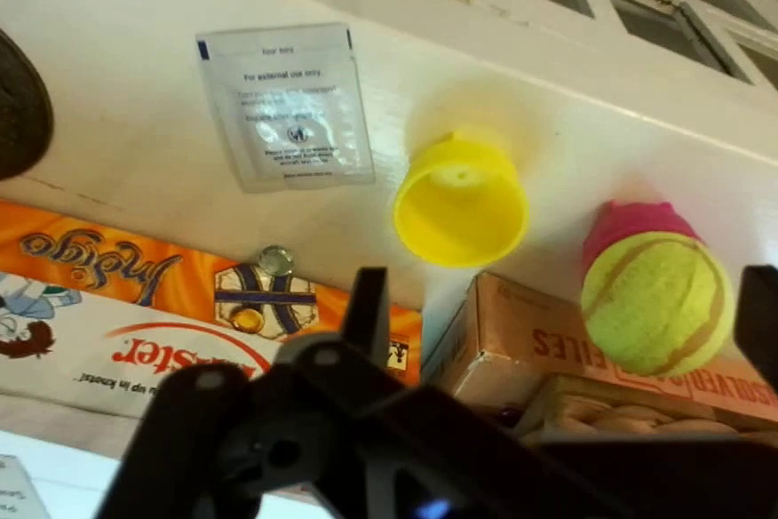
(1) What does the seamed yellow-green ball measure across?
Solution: about 2.3 in
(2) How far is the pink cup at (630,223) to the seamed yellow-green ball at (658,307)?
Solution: about 1.8 in
